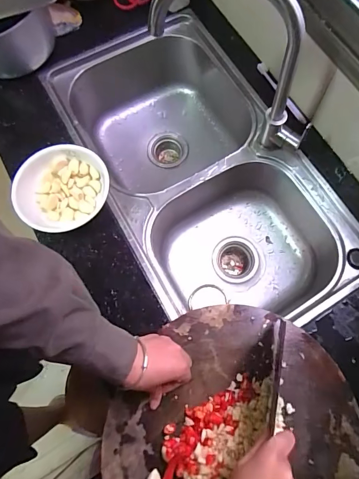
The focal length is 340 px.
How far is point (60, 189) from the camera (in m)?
0.61
